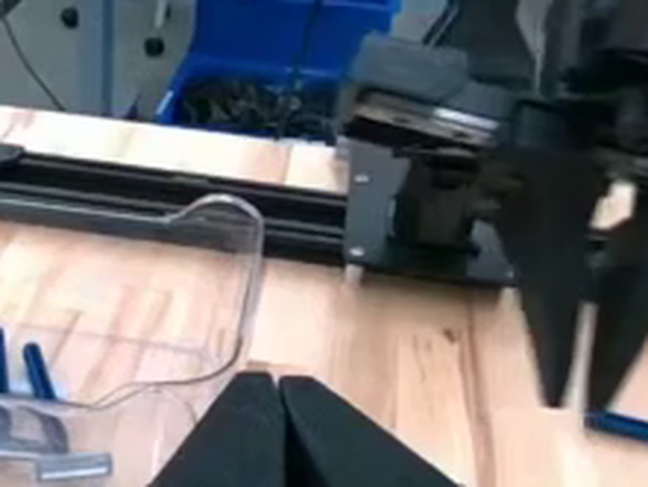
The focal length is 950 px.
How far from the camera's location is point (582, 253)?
0.988ft

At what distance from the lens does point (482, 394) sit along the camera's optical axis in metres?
0.593

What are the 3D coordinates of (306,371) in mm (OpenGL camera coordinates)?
(-13, -79, -588)

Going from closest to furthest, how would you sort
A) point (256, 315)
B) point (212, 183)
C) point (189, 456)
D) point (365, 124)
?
point (189, 456) → point (365, 124) → point (256, 315) → point (212, 183)

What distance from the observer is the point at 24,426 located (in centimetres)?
44.5

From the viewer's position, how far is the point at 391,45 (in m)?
0.299

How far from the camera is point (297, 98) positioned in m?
2.529

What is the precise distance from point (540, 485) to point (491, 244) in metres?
0.211

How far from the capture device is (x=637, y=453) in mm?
569

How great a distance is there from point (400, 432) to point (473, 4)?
0.265 m

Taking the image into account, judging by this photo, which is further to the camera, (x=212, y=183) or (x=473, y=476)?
(x=212, y=183)

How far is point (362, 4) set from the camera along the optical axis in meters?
2.638

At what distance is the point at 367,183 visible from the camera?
0.746m

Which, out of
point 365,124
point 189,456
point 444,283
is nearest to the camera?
point 189,456

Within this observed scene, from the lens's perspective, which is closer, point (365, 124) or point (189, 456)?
point (189, 456)

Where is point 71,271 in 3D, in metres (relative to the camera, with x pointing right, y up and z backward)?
(-0.176, -0.019, -0.641)

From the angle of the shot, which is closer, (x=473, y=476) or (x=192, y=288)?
(x=473, y=476)

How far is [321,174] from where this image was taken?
0.787m

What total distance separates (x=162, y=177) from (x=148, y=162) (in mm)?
41

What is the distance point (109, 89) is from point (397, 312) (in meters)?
1.984

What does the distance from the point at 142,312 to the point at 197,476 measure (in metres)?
0.549

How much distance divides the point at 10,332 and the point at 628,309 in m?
0.399

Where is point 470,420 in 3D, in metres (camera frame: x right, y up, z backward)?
(0.083, -0.104, -0.571)
